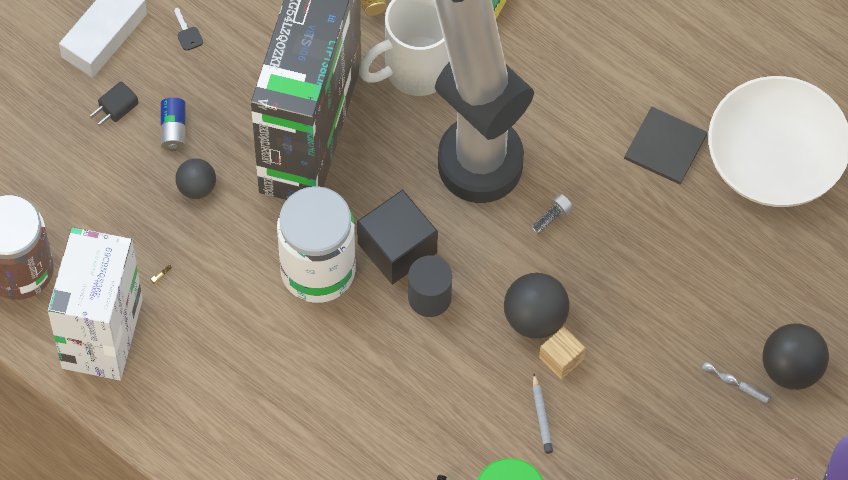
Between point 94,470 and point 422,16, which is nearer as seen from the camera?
point 422,16

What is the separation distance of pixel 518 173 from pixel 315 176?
0.215 metres

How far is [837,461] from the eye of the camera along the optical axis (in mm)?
3160

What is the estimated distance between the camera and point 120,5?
3.534 meters

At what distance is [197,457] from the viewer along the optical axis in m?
3.367

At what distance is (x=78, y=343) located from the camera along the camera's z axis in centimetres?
332.8

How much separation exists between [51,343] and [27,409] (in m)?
0.703

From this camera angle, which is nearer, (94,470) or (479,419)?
(479,419)

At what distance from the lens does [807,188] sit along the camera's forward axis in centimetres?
348.0

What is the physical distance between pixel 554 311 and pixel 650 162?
222 mm

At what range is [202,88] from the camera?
3.533m

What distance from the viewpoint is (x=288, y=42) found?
130.49 inches

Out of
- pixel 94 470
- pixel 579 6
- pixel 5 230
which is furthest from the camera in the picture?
pixel 94 470

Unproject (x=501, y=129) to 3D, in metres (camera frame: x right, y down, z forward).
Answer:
(0.077, -0.110, 3.341)

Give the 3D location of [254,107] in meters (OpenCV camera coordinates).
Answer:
(-0.166, -0.130, 3.297)

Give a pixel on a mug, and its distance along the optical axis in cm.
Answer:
(409, 48), 343.5 cm

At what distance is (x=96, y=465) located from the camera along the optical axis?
4.074m

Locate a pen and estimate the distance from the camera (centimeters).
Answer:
[542,416], 337.8 centimeters

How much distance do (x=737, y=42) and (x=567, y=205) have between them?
27.3 centimetres
